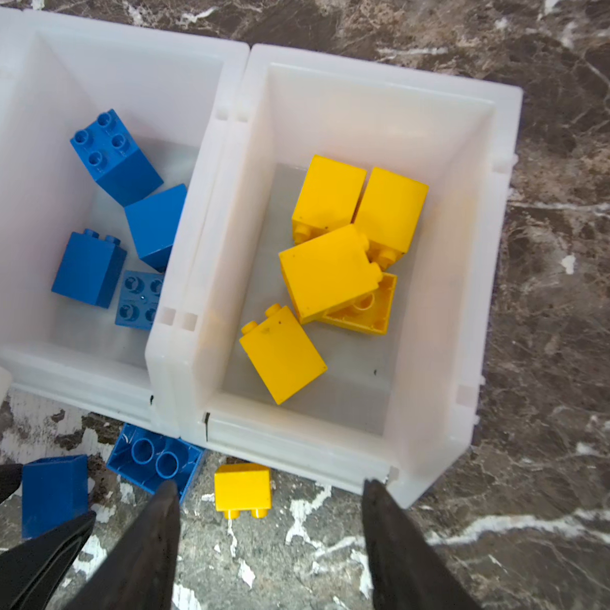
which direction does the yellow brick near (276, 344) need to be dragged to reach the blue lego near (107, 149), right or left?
left
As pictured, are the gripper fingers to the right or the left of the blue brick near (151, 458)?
right
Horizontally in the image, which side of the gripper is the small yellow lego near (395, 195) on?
right
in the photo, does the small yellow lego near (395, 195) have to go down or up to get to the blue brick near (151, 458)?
down
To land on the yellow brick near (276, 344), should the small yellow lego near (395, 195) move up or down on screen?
down
